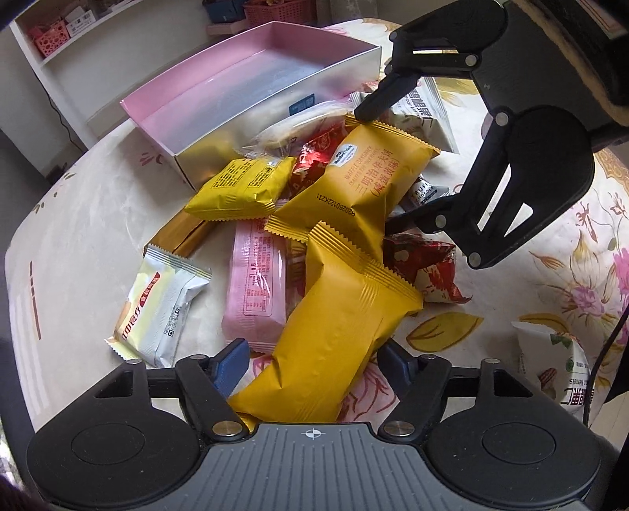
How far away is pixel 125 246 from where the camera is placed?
0.222m

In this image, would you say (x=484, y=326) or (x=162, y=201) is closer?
(x=484, y=326)

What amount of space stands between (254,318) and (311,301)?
0.158ft

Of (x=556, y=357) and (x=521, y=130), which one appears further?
(x=556, y=357)

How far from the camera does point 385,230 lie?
17.2 cm

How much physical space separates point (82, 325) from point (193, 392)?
0.208 m

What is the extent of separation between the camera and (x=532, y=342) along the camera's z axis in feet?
0.463

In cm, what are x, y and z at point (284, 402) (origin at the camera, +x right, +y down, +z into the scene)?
(-1.3, 5.7, 11.9)

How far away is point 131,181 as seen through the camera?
25.6 centimetres

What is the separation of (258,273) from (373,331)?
0.080 meters

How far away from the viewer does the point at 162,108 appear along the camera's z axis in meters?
0.304

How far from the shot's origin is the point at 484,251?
12.4 cm

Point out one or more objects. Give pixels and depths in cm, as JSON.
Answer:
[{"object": "plain orange-yellow packet", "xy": [338, 338], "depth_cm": 12.7}, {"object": "pink packet", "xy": [256, 287], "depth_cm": 17.2}, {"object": "smaller yellow packet", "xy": [244, 187], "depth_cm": 18.2}, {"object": "white-and-yellow wafer packet", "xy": [157, 311], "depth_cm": 18.1}, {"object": "flowered tablecloth", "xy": [550, 275], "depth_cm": 17.7}]

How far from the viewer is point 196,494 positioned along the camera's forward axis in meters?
0.039

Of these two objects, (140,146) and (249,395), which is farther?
(140,146)

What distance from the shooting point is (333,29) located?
382 millimetres

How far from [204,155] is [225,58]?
0.237 metres

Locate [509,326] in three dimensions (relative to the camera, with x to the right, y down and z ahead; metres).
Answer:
(0.133, 0.038, 0.166)
